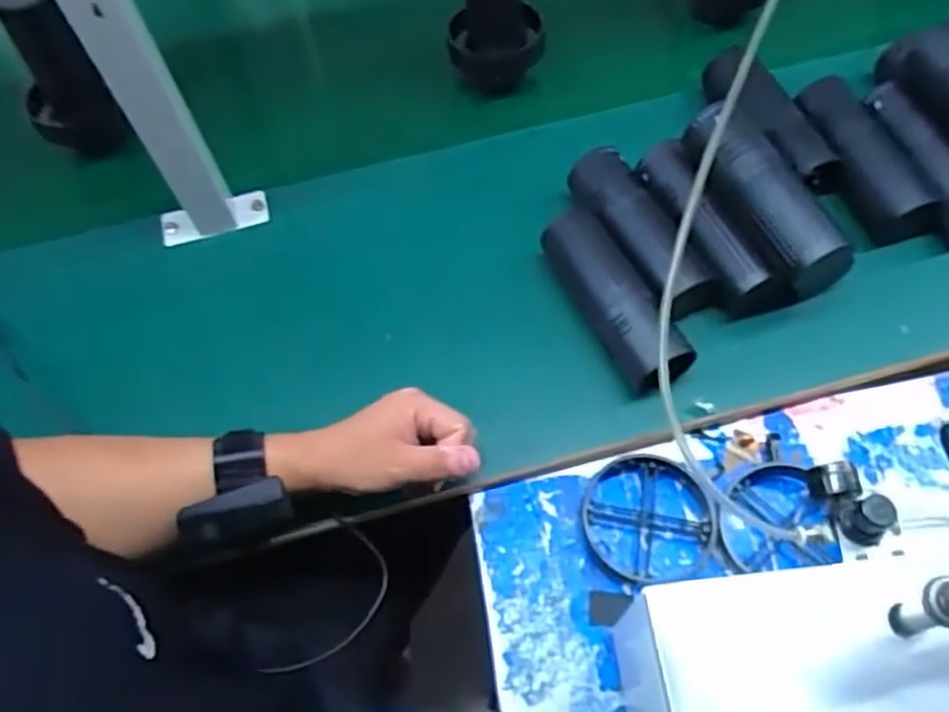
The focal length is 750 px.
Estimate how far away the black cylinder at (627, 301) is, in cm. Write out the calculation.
Opposite edges: (558, 216), (676, 378)
Real size ≈ 16.7 cm
Apparent size = √((676 − 558)² + (378 − 216)²) = 200 px
Distance from the camera = focal length × real size / apparent size = 750 × 16.7 / 200 = 62.6 cm
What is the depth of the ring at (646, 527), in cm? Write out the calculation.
Opposite edges: (579, 516), (713, 516)
Real size ≈ 10.1 cm
Apparent size = 713 − 579 = 134 px
Distance from the camera = focal length × real size / apparent size = 750 × 10.1 / 134 = 56.5 cm
